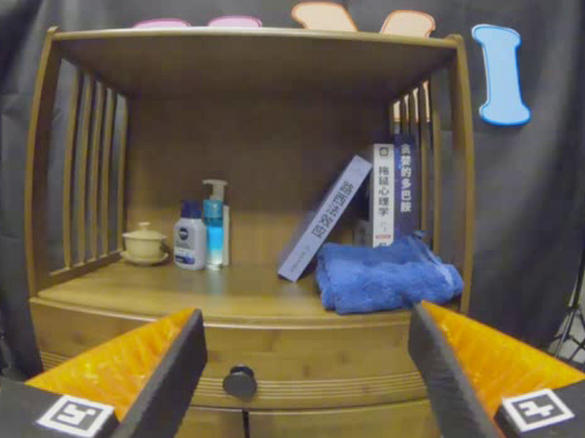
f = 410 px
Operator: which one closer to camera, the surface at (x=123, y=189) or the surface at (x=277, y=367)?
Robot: The closer one is the surface at (x=277, y=367).
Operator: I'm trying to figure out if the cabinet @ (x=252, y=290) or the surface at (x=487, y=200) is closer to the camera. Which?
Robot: Looks like the cabinet @ (x=252, y=290).
